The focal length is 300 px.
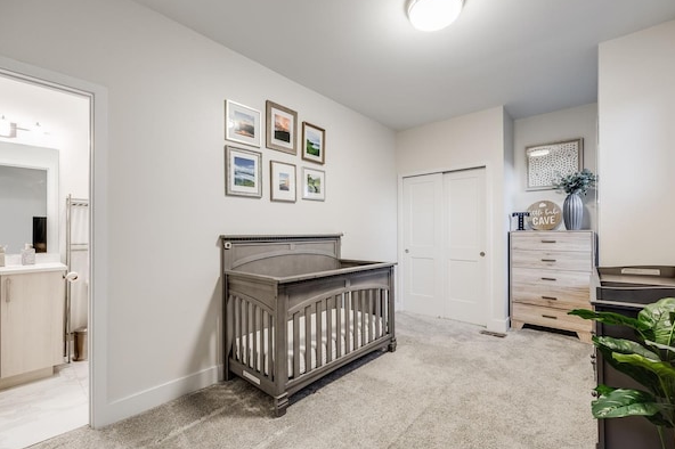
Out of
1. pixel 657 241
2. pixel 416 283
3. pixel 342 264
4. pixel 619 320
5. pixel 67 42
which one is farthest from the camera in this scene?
pixel 416 283

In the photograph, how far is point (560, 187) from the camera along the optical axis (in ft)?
11.1

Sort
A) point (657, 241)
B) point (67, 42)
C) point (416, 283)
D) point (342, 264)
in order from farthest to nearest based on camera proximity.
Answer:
point (416, 283)
point (342, 264)
point (657, 241)
point (67, 42)

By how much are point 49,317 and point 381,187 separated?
3.52 metres

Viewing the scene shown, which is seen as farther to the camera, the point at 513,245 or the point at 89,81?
the point at 513,245

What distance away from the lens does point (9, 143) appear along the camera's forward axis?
2619 mm

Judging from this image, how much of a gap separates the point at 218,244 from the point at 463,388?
6.77 ft

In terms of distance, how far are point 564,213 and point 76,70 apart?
14.1 ft

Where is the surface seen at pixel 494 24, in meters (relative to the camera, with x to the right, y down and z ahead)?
(1.07, -1.37, 2.07)

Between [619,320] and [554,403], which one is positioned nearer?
[619,320]

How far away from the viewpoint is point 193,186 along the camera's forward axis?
7.12ft

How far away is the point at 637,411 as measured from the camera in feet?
3.16

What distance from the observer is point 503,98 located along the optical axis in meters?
3.23

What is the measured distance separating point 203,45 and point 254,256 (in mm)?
1631

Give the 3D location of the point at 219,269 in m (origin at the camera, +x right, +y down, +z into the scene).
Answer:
(-0.89, 0.34, 2.30)

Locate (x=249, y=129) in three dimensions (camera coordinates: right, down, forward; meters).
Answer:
(-0.73, -0.78, 2.51)

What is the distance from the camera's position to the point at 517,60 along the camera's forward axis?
2522mm

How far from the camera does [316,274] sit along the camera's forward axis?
208cm

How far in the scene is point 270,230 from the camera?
8.75 feet

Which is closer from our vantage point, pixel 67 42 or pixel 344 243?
pixel 67 42

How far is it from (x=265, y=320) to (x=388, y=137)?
3123 millimetres

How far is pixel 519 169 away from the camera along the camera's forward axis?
12.6 ft

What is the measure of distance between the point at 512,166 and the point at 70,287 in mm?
4899
